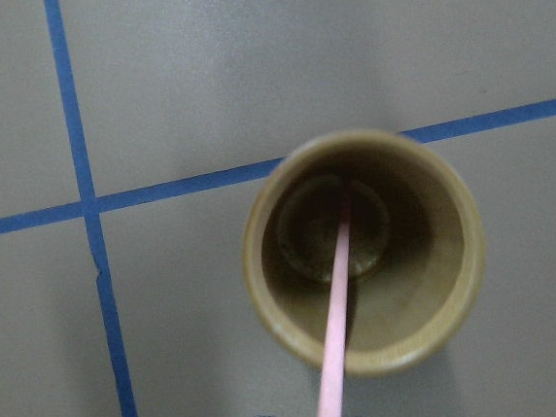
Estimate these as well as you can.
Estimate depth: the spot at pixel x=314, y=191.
27.0 centimetres.
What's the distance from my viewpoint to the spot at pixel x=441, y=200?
17.0 centimetres.
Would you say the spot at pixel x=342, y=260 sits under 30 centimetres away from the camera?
Yes.
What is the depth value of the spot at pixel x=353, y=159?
20.3 centimetres.
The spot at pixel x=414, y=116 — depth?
28.1 centimetres.
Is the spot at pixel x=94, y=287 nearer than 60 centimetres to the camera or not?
Yes.
